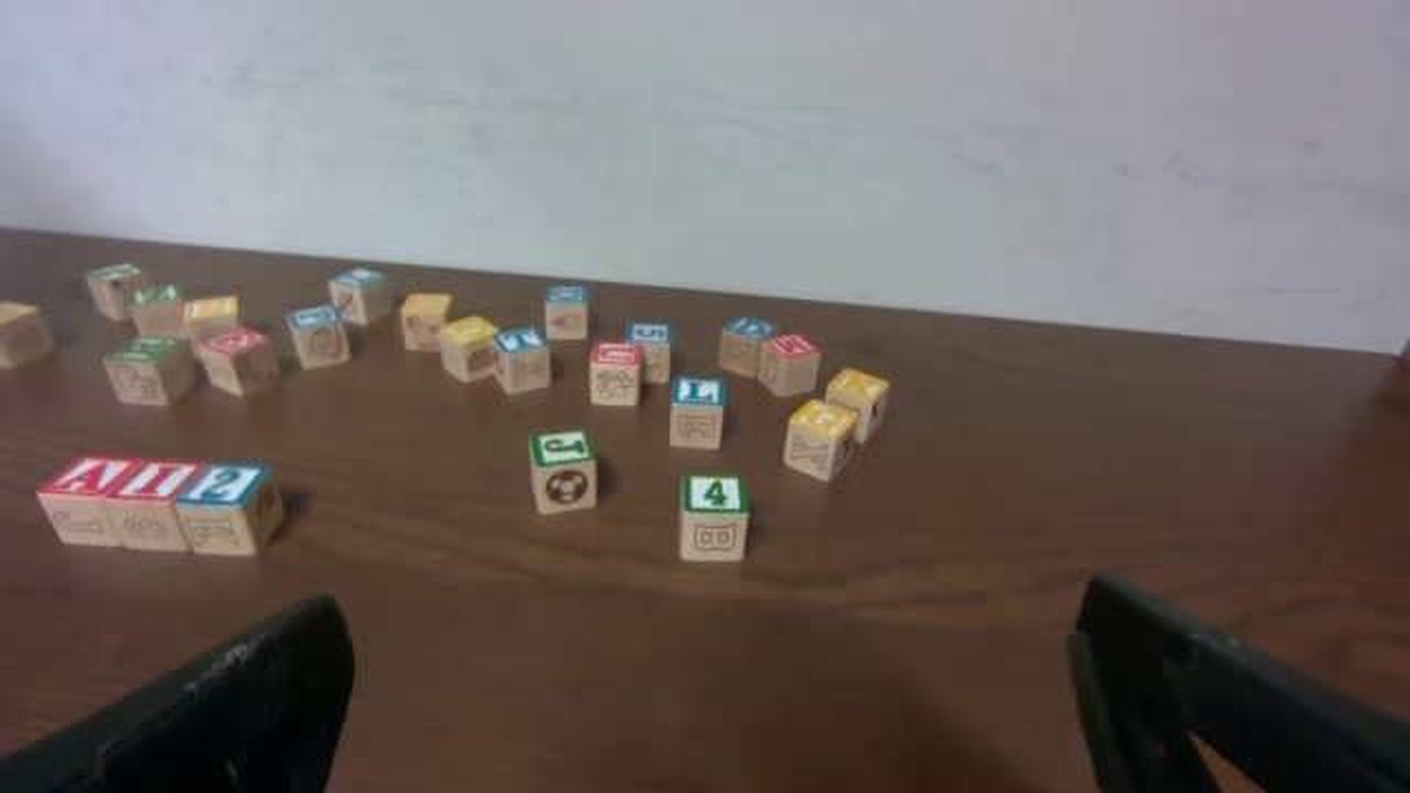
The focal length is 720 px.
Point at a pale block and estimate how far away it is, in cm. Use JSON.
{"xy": [228, 505], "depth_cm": 31.0}
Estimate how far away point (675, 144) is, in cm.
56.4
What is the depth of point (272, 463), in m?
0.384
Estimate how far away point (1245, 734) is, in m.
0.066
